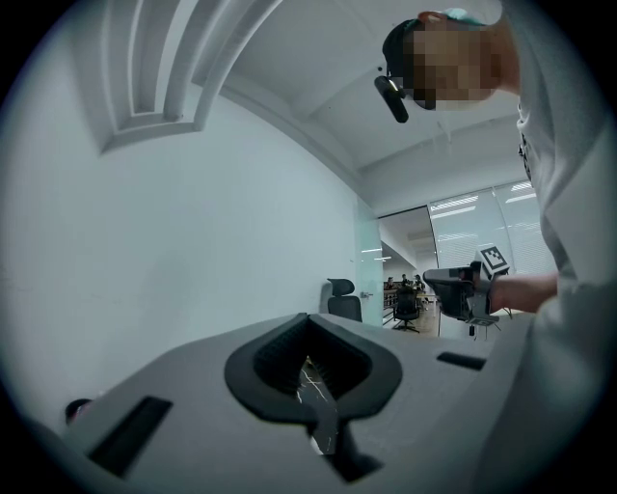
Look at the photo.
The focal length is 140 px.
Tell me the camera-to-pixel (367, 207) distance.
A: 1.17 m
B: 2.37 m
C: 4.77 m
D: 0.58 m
B
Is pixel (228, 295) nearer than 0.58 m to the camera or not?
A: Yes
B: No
B
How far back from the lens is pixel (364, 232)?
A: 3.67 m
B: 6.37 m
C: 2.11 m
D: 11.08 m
C
